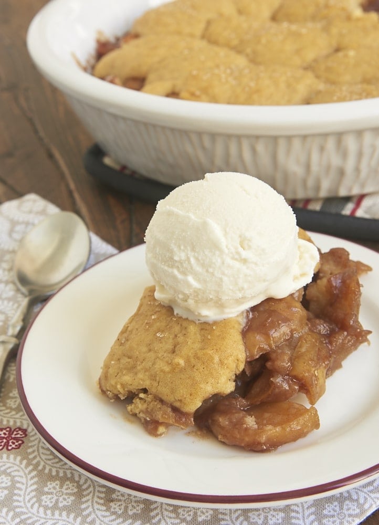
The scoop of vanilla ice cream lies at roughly 0.317 m from the camera.
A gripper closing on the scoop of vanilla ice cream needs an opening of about 0.059 m.
